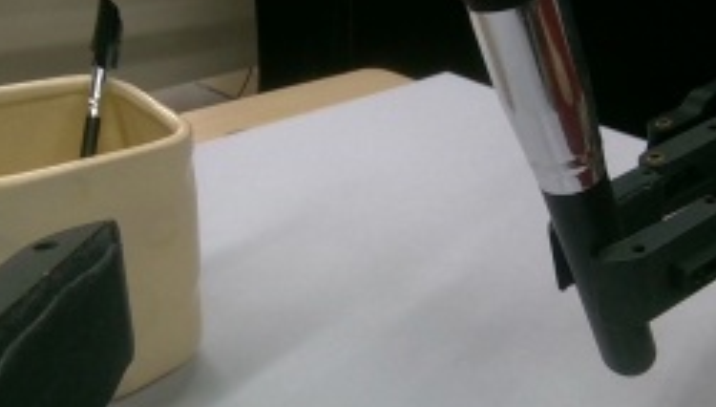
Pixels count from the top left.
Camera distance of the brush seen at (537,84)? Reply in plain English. The brush seen at (537,84) lies at roughly 13.2 cm from the camera.
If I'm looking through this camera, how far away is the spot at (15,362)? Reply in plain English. As far as I can tell, the spot at (15,362) is 6.3 cm from the camera.
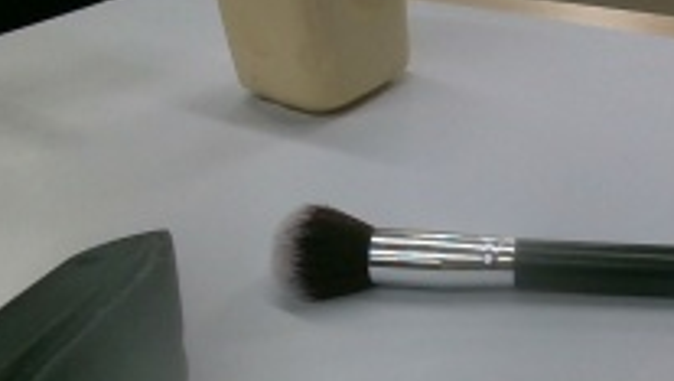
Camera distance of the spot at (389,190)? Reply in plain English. The spot at (389,190) lies at roughly 31.3 cm from the camera.
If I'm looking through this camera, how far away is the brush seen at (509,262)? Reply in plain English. As far as I can tell, the brush seen at (509,262) is 23.4 cm from the camera.
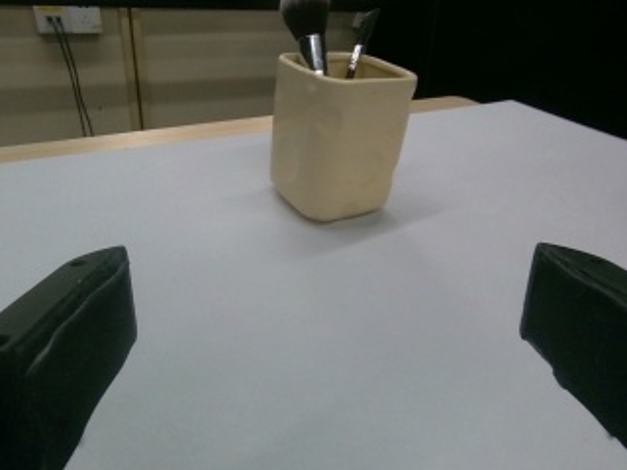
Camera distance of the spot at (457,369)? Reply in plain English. The spot at (457,369) lies at roughly 22.6 cm from the camera.
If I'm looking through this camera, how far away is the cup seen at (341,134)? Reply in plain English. As far as I can tell, the cup seen at (341,134) is 28.2 cm from the camera.
